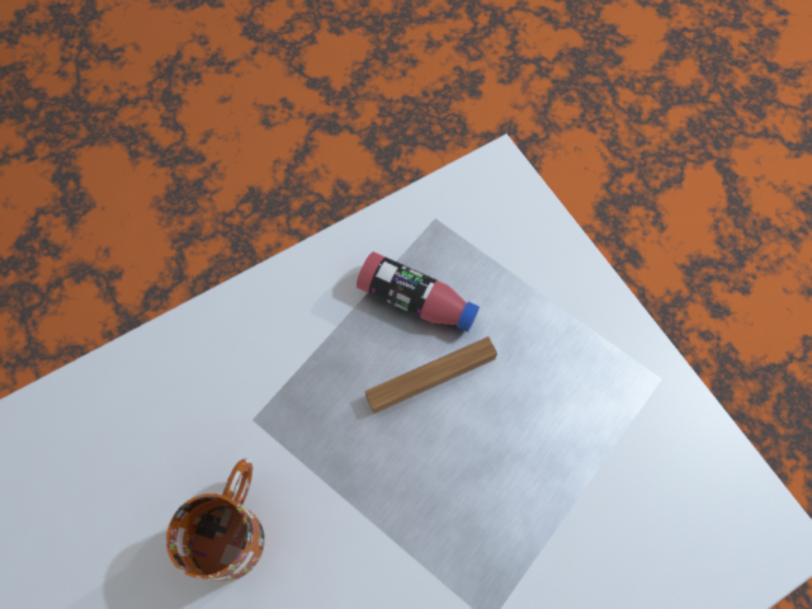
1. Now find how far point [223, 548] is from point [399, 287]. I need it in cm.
30.8 centimeters
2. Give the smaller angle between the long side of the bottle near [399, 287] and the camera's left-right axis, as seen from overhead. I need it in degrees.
26°
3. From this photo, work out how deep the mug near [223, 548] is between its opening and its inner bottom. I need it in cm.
7.6 centimeters
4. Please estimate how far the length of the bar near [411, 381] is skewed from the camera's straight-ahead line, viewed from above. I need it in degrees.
64°
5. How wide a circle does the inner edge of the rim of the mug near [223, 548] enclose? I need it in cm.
6.5 centimeters
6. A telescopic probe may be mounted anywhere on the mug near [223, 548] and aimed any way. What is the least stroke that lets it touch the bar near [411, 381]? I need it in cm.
12.9 centimeters
